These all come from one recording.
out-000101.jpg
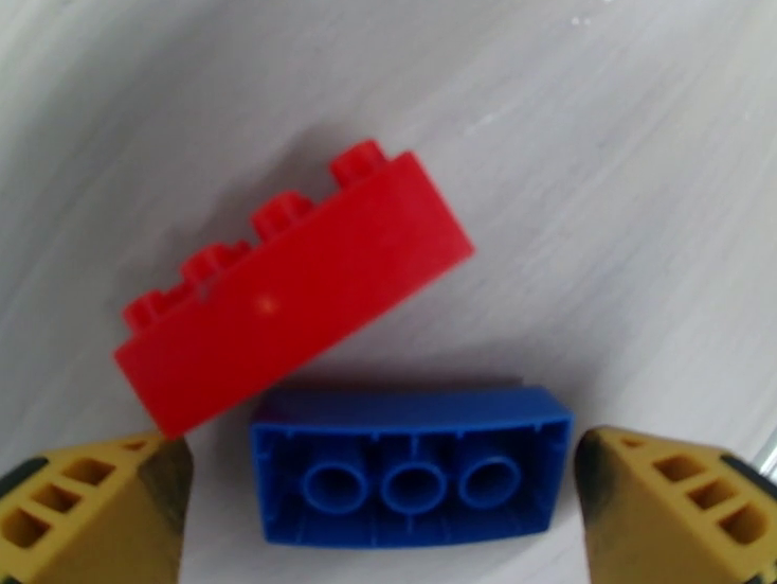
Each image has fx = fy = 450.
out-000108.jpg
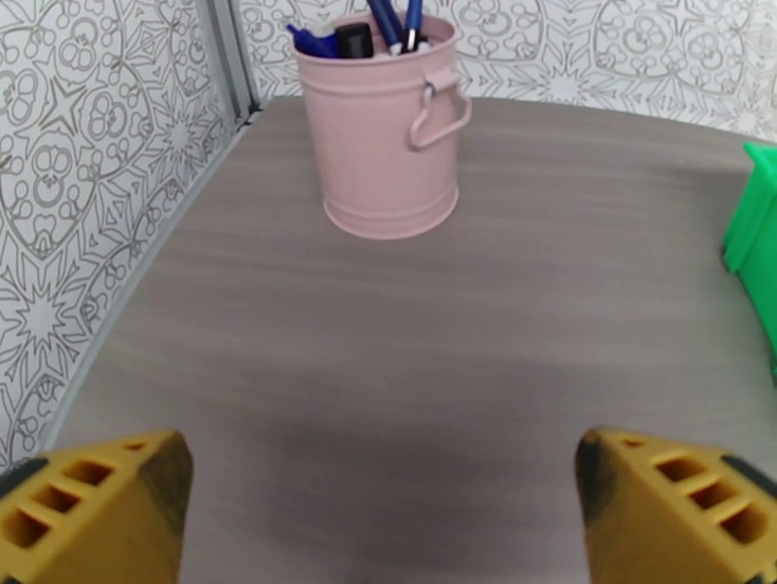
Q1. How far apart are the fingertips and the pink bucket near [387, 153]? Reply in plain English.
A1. My estimate: 17.3 centimeters.

